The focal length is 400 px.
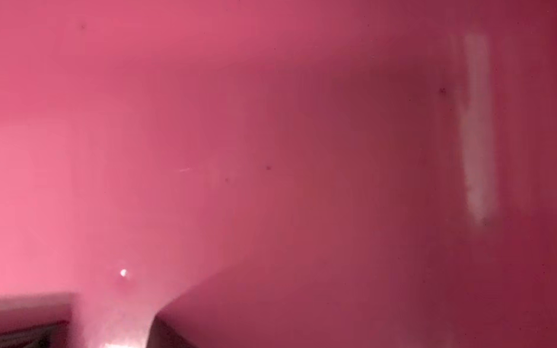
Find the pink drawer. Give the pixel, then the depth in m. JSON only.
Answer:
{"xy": [203, 113], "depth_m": 0.096}

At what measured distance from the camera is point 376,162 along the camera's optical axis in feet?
0.32

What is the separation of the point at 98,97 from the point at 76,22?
17 mm

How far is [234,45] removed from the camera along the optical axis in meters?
0.10

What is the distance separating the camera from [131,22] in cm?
9.3

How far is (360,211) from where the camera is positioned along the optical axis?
9.8 cm

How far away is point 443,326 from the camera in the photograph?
0.10 m

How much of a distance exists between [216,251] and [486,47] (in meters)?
0.07

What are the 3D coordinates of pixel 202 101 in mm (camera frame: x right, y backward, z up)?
(-19, -95, 16)

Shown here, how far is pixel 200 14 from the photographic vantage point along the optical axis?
94mm

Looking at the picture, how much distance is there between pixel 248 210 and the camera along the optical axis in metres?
0.10

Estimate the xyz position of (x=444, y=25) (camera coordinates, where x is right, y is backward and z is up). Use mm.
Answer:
(33, -95, 28)

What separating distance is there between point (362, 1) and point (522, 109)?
0.04 metres

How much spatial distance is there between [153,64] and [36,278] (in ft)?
0.20

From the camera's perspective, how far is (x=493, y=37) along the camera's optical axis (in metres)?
0.10
